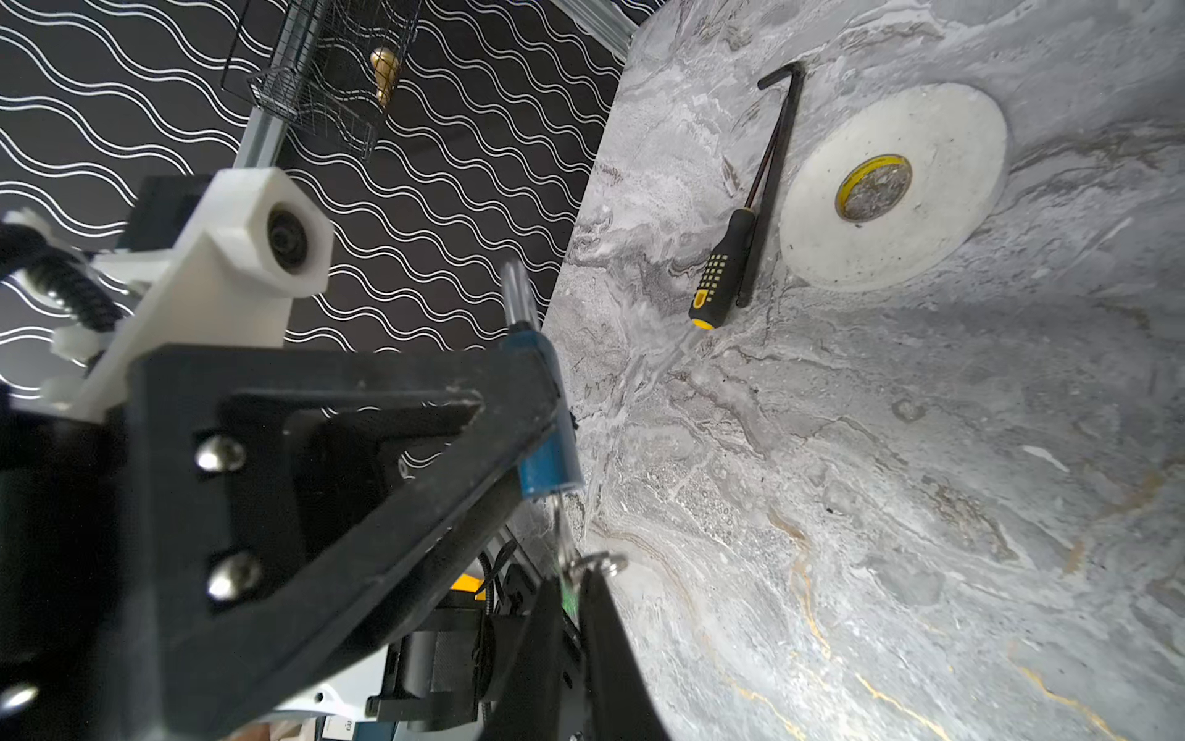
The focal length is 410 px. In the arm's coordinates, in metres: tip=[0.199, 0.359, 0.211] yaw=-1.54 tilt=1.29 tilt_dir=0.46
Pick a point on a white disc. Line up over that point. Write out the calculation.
White disc: pixel (940, 127)
Where the gripper would land: (567, 596)
Gap right in the image ≈ 0.107 m
Gap up in the image ≈ 0.218 m
Image right, in the arm's axes = (cos(yaw), sin(yaw)) = (cos(-1.54), sin(-1.54)) = (0.031, -1.000)
Image up, in the arm's axes = (-sin(yaw), cos(yaw)) = (1.000, 0.031)
Move = gap right × image right + gap up × image up = 0.107 × (0.031, -1.000) + 0.218 × (1.000, 0.031) = (0.221, -0.100) m
Goal = tip + move = (0.199, 0.359) + (0.221, -0.100) = (0.420, 0.259) m
Distance to move = √(0.221² + (-0.100)²) = 0.243 m
Lined up to begin with (within 0.02 m)? 0.243 ≥ 0.02, so no
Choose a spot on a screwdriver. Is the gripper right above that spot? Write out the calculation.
Screwdriver: pixel (726, 271)
Where the gripper would land: (567, 596)
Gap right in the image ≈ -0.029 m, after correcting for the viewing angle (in raw pixels, the point is right of the landing spot)
Gap up in the image ≈ 0.220 m
Image right, in the arm's axes = (cos(yaw), sin(yaw)) = (cos(-1.54), sin(-1.54)) = (0.031, -1.000)
Image up, in the arm's axes = (-sin(yaw), cos(yaw)) = (1.000, 0.031)
Move = gap right × image right + gap up × image up = -0.029 × (0.031, -1.000) + 0.220 × (1.000, 0.031) = (0.219, 0.036) m
Goal = tip + move = (0.199, 0.359) + (0.219, 0.036) = (0.418, 0.395) m
Distance to move = √(0.219² + 0.036²) = 0.222 m
Lined up (within 0.02 m)? 0.222 ≥ 0.02, so no
